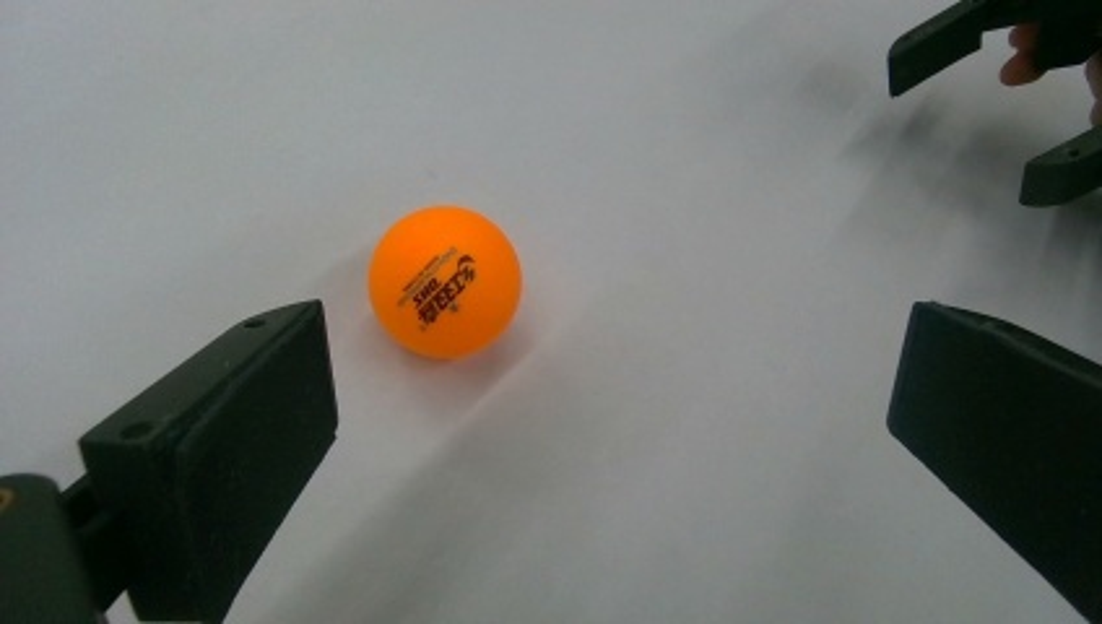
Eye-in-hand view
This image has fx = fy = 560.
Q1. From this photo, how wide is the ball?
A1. 3.8cm

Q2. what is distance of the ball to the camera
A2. 13.1cm

